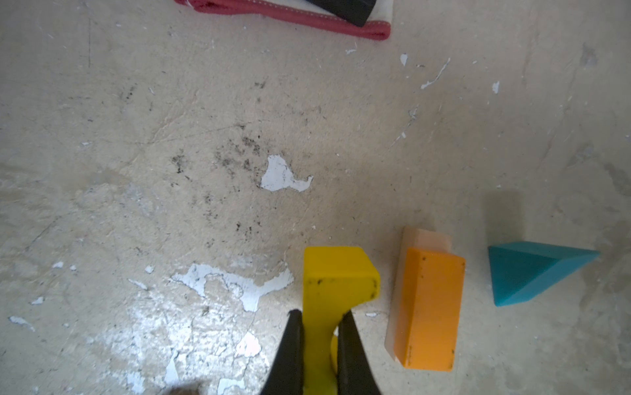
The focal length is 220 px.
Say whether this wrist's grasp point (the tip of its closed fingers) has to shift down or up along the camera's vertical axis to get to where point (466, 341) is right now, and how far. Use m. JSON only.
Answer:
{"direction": "down", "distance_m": 0.043}

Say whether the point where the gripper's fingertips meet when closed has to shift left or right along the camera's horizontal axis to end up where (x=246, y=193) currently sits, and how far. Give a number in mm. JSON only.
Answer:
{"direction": "left", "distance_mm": 40}

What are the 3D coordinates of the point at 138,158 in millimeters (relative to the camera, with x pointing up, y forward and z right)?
(20, 127, -101)

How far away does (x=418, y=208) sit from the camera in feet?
0.490

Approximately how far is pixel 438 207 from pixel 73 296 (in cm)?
22.3

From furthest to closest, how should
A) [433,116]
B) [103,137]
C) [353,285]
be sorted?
[433,116] → [103,137] → [353,285]

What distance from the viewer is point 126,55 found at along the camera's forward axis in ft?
0.418

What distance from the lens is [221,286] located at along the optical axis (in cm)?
13.2

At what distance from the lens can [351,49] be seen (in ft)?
0.477

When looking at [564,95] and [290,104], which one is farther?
[564,95]

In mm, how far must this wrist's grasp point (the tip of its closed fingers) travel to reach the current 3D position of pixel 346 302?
21

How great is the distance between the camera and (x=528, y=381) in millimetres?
159

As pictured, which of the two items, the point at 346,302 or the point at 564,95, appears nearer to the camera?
the point at 346,302

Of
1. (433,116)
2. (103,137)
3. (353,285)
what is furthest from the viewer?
(433,116)

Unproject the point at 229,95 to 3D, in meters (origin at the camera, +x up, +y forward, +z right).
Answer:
(0.057, 0.135, -0.051)

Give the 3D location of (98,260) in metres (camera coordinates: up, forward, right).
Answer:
(-0.033, 0.124, -0.121)

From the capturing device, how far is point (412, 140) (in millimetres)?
150

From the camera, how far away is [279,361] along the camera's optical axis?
0.068 m

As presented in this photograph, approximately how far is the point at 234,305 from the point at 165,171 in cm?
8.4

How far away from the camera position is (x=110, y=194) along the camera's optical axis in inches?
4.93

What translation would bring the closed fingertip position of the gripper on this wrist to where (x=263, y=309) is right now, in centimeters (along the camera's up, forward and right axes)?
(-1.4, 4.1, -3.0)

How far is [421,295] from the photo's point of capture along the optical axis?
116 millimetres

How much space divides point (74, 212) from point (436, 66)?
0.238 m

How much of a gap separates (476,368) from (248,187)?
19.2 centimetres

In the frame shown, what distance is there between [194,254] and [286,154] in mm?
78

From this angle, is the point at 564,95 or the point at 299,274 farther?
the point at 564,95

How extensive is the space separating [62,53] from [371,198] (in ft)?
0.636
